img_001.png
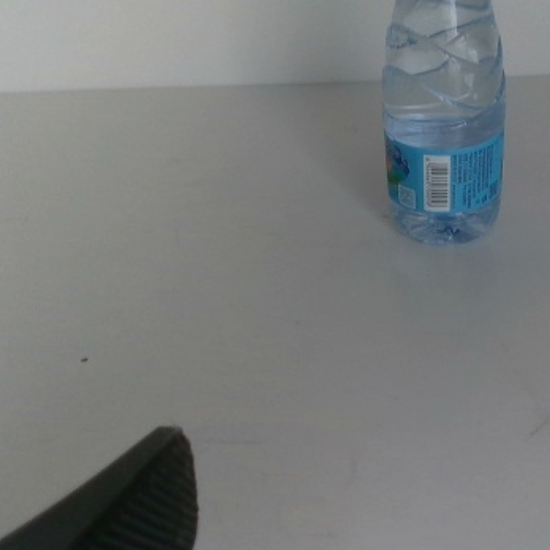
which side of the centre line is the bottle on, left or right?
right

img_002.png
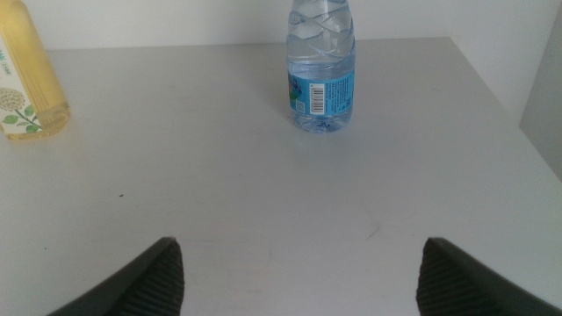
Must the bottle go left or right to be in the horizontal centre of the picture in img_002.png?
right

